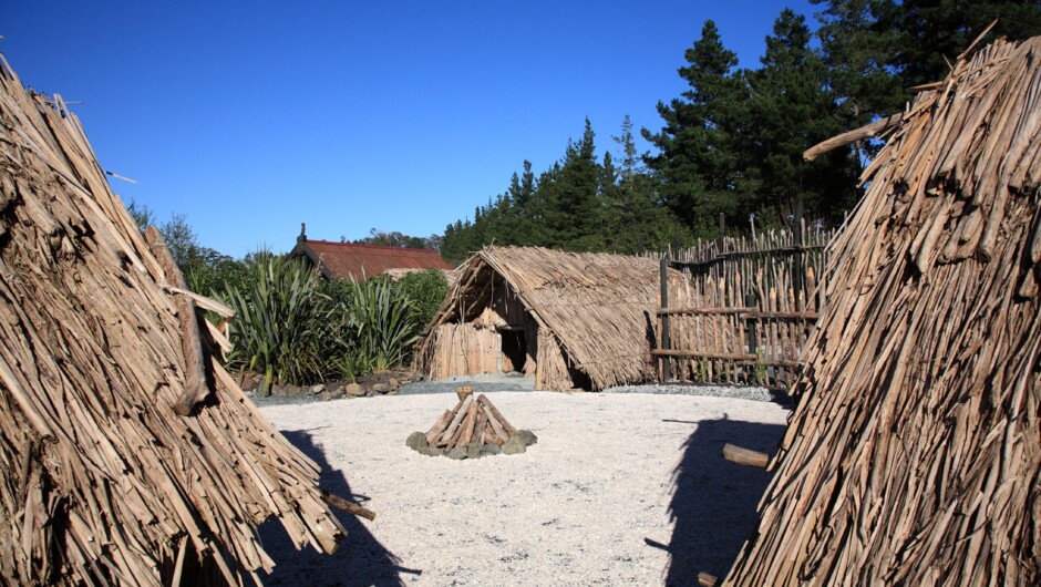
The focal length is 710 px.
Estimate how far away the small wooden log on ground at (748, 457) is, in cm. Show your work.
Edges: (722, 450), (768, 463)
Physical size ≈ 24.0 cm
Apparent size = √((768 − 722)² + (463 − 450)²) = 48 px
Depth = focal length × physical size / apparent size = 710 × 24.0 / 48 = 355.0 cm
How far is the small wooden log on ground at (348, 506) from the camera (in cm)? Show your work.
Edges: (322, 496), (375, 516)
Physical size ≈ 23.7 cm
Apparent size = √((375 − 322)² + (516 − 496)²) = 57 px
Depth = focal length × physical size / apparent size = 710 × 23.7 / 57 = 295.2 cm
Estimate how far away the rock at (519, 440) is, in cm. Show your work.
Edges: (503, 453), (532, 432)
Physical size ≈ 39.1 cm
Apparent size = √((532 − 503)² + (453 − 432)²) = 36 px
Depth = focal length × physical size / apparent size = 710 × 39.1 / 36 = 771.1 cm
